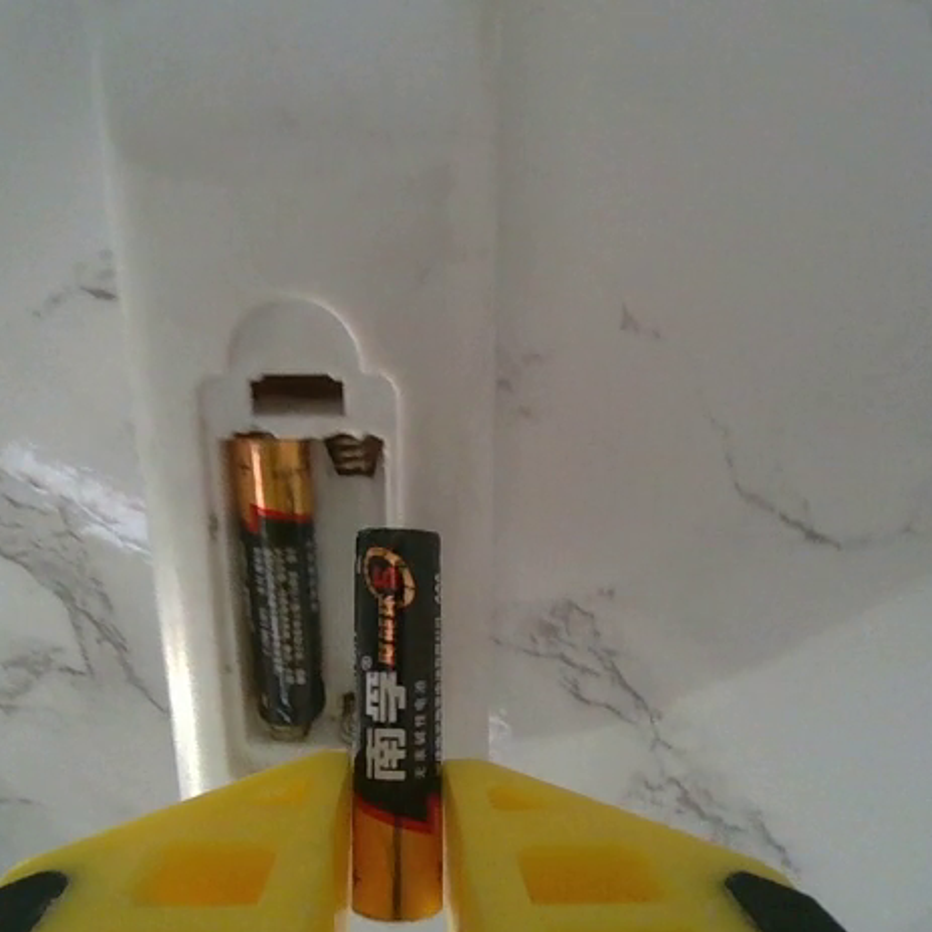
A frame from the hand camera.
Quick check: width of the batteries in m?

0.010 meters

Camera distance of the batteries in m?

0.108 meters

